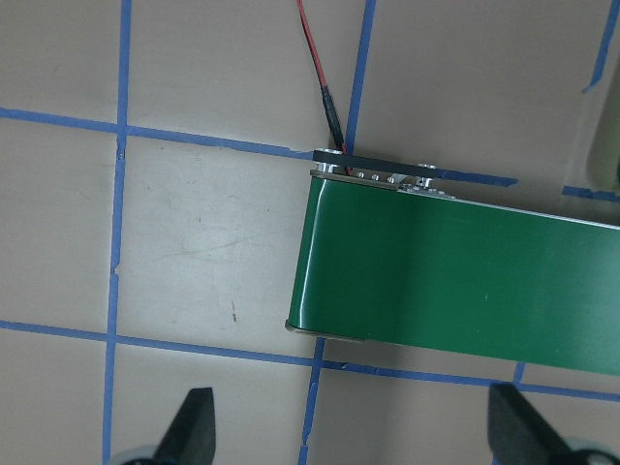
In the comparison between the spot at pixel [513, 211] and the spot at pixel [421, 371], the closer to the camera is the spot at pixel [513, 211].
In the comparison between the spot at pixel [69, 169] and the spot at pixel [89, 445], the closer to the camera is the spot at pixel [69, 169].
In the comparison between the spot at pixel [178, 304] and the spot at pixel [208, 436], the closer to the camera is the spot at pixel [208, 436].
